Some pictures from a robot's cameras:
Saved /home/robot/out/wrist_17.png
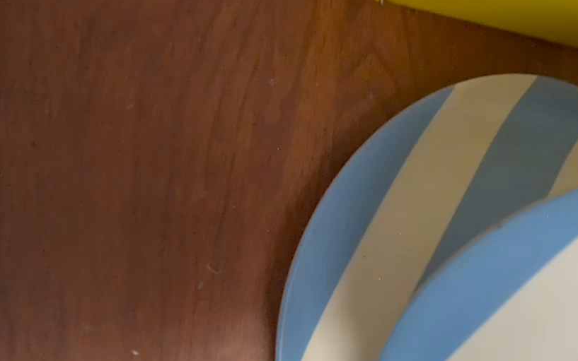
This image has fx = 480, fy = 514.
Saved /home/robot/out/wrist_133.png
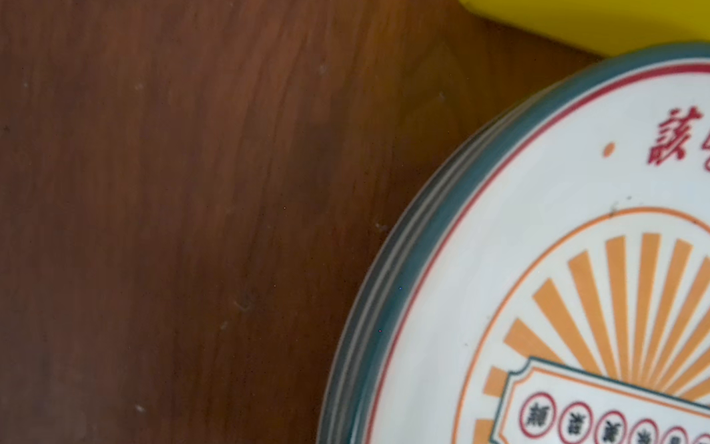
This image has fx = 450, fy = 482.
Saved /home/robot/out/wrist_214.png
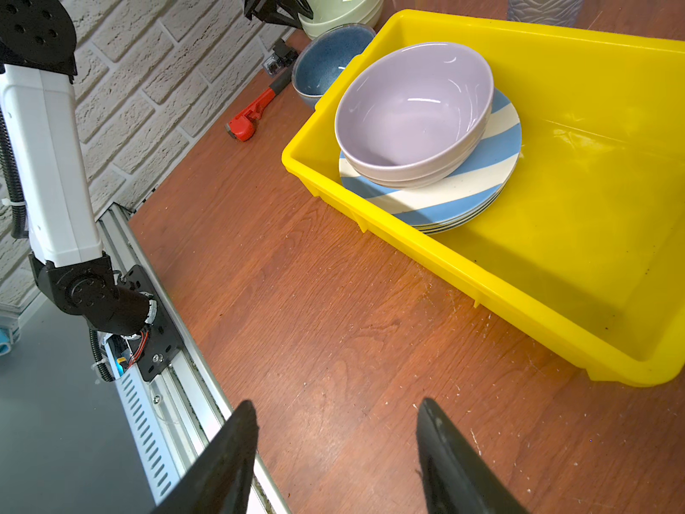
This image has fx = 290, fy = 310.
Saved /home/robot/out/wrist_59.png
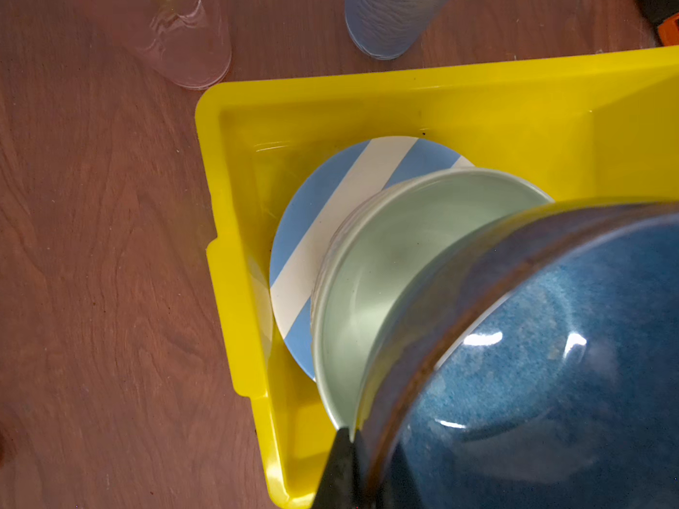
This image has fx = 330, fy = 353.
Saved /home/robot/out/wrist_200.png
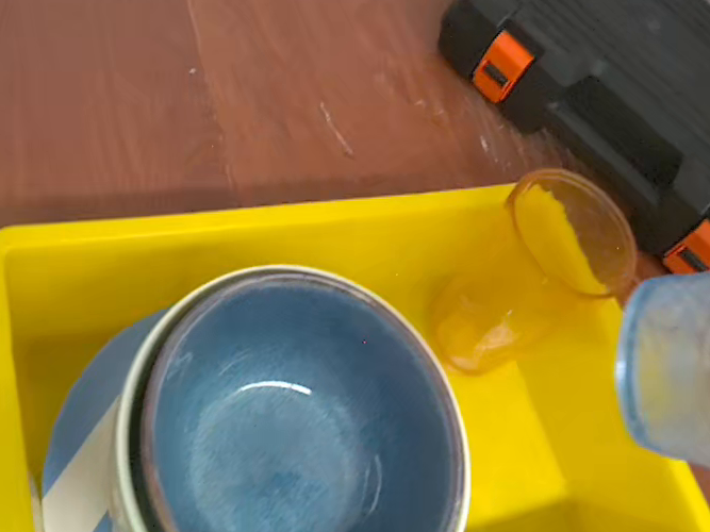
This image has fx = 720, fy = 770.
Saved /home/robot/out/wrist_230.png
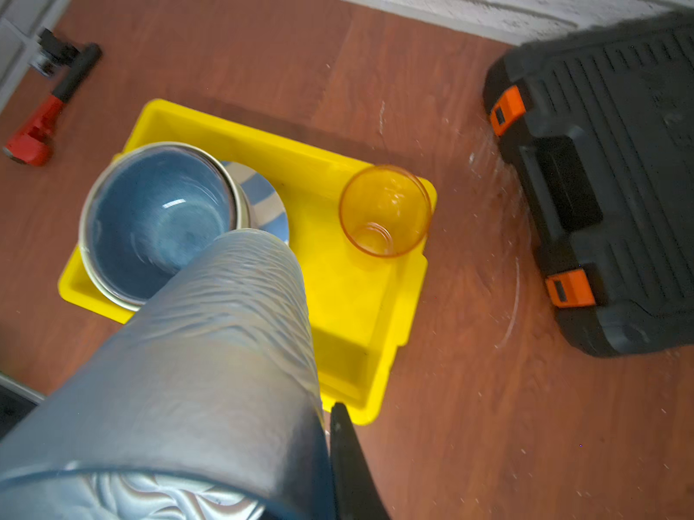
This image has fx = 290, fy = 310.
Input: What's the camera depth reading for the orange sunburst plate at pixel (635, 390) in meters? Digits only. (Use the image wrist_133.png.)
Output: 0.139
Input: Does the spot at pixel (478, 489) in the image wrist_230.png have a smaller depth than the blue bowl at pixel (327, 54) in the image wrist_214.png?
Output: Yes
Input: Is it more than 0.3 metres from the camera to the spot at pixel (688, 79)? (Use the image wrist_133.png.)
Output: No
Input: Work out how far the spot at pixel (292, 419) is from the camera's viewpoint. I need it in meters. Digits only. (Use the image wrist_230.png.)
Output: 0.078
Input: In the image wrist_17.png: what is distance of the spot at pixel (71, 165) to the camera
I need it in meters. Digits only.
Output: 0.165
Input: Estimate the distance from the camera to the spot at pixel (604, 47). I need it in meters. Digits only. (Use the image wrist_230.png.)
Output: 0.385
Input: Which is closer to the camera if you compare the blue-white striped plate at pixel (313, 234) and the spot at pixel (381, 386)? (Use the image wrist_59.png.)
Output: spot at pixel (381, 386)
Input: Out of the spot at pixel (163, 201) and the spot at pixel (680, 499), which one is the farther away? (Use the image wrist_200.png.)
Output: spot at pixel (163, 201)
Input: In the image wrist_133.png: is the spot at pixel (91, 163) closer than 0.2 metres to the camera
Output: Yes
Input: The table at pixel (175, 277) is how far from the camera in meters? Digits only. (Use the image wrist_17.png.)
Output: 0.169
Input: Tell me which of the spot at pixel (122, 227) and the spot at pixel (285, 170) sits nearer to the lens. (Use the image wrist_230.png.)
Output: spot at pixel (122, 227)
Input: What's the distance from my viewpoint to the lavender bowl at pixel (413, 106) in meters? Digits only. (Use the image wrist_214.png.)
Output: 0.337
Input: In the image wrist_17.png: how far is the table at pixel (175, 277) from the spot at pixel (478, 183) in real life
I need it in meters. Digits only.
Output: 0.118
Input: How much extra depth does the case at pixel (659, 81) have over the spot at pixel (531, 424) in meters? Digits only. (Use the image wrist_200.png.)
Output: 0.125
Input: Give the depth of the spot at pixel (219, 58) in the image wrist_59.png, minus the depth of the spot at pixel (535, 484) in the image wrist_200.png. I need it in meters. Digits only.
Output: -0.252
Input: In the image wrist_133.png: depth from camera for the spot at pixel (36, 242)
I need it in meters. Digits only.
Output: 0.109
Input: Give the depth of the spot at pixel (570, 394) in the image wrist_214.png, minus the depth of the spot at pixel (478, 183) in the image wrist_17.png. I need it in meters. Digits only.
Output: 0.074
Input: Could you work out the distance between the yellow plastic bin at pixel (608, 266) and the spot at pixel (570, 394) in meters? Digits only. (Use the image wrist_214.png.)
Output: 0.115
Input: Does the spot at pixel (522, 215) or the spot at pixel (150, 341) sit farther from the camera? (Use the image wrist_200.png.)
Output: spot at pixel (522, 215)
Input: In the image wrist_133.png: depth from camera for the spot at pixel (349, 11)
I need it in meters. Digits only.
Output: 0.133
